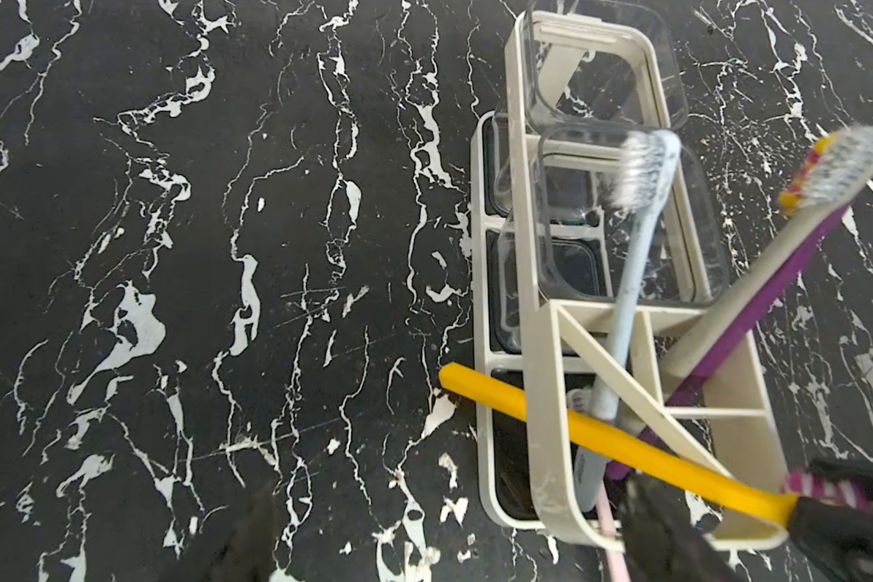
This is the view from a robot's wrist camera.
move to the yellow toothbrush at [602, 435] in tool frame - Right by 4.9 cm, down by 4.3 cm, forward by 5.3 cm.
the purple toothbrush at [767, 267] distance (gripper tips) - 13.5 cm.
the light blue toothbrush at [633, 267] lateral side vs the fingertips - Right.
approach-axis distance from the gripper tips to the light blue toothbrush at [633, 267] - 8.1 cm.
